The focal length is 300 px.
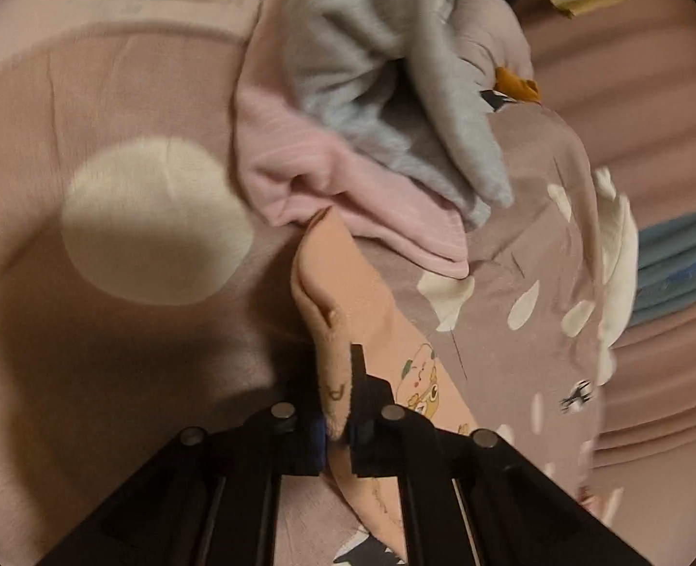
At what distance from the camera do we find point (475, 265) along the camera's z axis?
0.802 ft

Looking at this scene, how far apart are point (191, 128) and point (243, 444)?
3.97 inches

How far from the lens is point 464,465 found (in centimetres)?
6.4

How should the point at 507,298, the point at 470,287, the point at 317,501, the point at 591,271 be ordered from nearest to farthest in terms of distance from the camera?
the point at 317,501 < the point at 470,287 < the point at 507,298 < the point at 591,271

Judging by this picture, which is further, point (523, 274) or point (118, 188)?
point (523, 274)

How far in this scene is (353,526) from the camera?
0.101 metres

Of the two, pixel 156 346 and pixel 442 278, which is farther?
pixel 442 278

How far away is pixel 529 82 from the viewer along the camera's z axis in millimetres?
434

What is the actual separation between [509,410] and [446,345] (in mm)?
163

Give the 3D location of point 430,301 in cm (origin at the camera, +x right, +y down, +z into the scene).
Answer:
(4.6, 1.0, 16.2)

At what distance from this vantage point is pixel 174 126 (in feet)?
0.263

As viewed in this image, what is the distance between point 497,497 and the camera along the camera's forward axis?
46 mm

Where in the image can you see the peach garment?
(339,300)

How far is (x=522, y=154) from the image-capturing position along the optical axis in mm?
307

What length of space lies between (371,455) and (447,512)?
29 millimetres

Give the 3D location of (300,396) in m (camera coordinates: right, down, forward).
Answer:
(-0.014, 0.034, 0.085)

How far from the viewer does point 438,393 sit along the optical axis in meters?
0.154

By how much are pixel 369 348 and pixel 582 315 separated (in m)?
0.425
